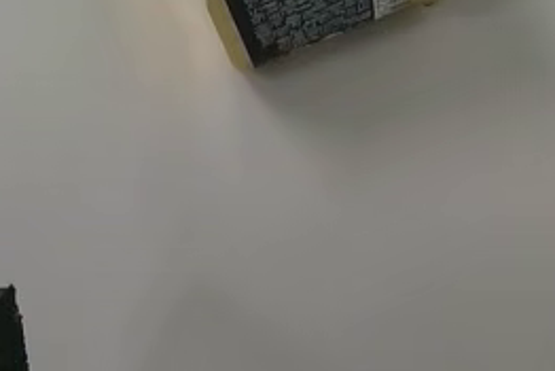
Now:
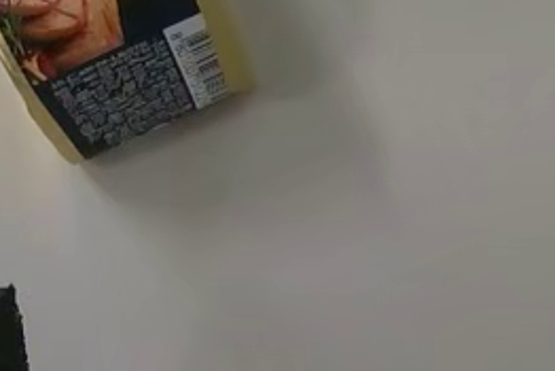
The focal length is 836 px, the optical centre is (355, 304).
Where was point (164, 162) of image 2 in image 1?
[333, 75]
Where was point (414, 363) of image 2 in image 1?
out of view
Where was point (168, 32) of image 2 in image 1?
out of view
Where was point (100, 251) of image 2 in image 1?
[262, 165]
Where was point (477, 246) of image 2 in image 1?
out of view
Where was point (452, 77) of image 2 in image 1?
out of view
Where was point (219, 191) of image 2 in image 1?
[391, 110]
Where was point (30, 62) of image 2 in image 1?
out of view
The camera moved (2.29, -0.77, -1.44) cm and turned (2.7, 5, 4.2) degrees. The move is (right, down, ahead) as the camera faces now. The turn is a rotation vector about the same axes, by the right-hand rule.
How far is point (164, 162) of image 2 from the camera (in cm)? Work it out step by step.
Same point in image 1: (333, 75)
Lens distortion: small
Corrected for the turn = (333, 75) rotated by (-2.7, -5, -4.2) degrees = (245, 120)
Disparity in x = 245 - 164 = 81 px
Pixels from centre = 245 - 355 = -110 px
Depth = (focal length × move right - pixels from centre × move ahead) / disparity = (836 × 2.29 - (-110) × (-1.44)) / 81 = (1914.44 - 158.4) / 81 = 1756.04 / 81 = 21.7 cm
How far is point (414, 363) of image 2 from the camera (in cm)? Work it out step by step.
Same point in image 1: out of view, so can't triangulate
Depth ≈ 19.7 cm
